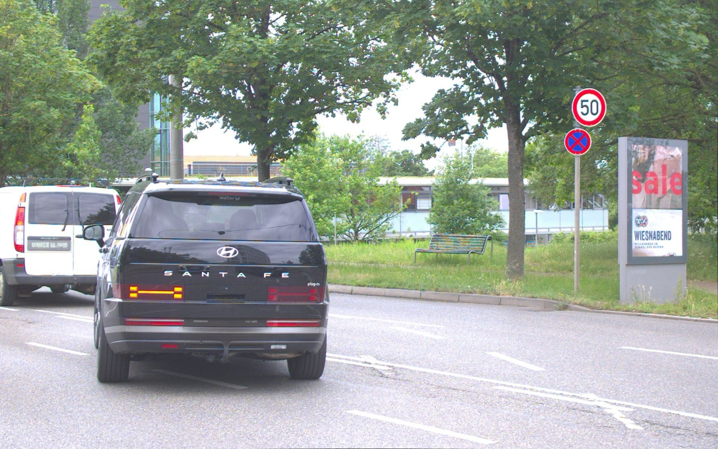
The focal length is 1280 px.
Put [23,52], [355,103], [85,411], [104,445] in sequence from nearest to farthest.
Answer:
1. [104,445]
2. [85,411]
3. [355,103]
4. [23,52]

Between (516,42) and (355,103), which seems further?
(355,103)

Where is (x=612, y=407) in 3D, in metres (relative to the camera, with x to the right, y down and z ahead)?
(1.99, 1.45, 9.99)

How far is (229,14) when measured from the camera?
25.6 meters

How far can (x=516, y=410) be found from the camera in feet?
31.6

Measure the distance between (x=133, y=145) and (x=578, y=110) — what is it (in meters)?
47.0

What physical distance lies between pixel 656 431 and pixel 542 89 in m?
13.7

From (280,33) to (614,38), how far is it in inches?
300

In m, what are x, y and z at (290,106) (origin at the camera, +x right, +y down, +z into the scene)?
(-1.49, -2.52, 28.65)

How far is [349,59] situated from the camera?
26300 millimetres

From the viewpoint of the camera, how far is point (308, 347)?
962 cm

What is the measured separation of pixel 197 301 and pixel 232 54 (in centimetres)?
1716

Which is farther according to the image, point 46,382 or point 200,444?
point 46,382

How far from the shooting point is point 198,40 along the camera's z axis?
31927 mm

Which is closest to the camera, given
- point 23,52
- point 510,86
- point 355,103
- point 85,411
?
point 85,411

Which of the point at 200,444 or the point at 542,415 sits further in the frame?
the point at 542,415

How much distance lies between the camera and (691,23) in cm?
2284

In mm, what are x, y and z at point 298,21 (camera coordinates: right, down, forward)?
(-1185, -4055, 26420)

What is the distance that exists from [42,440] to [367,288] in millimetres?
15841

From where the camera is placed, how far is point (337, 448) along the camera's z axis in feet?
26.1

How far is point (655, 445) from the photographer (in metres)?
8.26

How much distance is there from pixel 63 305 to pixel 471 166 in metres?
52.8

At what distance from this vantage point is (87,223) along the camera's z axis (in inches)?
764
